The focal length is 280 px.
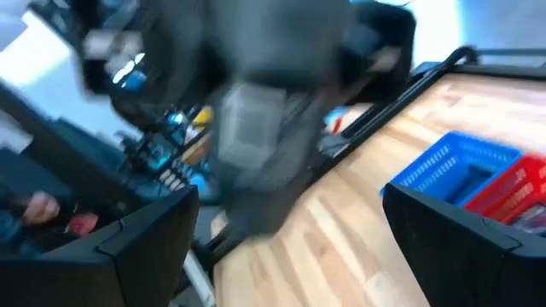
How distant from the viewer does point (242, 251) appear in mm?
652

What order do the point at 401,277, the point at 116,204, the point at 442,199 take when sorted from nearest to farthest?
the point at 401,277 < the point at 442,199 < the point at 116,204

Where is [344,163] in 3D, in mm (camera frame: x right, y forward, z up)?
(170, 649, -23)

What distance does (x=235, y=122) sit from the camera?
0.274 ft

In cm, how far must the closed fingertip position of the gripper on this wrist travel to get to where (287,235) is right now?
50.9

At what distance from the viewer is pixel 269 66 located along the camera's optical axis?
2.99 inches

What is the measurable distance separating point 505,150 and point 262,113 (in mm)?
419

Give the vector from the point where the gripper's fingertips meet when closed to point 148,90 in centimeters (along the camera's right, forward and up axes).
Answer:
(-7.0, 2.6, 4.9)

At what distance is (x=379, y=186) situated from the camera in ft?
1.742

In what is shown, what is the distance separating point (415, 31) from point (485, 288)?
0.140 metres

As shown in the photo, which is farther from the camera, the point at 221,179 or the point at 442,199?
the point at 442,199

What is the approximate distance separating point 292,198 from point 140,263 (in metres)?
0.052

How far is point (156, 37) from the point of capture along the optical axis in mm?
126

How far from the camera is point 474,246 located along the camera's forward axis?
6.7 centimetres

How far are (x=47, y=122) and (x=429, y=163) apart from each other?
0.642 meters

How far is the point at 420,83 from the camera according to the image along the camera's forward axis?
65.8 cm

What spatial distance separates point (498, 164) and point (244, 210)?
432 mm

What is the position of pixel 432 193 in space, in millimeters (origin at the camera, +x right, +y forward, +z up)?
(259, 445, -64)

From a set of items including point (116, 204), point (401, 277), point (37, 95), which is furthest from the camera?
point (37, 95)

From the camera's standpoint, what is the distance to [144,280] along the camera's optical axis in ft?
0.228

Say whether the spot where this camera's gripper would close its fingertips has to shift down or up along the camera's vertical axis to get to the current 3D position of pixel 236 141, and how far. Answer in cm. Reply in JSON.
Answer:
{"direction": "up", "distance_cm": 2.2}

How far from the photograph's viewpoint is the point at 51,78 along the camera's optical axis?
279.0cm

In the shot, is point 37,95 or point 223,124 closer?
point 223,124

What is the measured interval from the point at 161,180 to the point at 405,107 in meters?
1.463

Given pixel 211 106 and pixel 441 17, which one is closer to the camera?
pixel 211 106

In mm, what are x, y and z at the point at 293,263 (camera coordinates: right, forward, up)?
(43, 527, -209)

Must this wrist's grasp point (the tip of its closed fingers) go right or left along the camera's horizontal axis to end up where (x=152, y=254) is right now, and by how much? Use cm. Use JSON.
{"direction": "left", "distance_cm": 4.2}
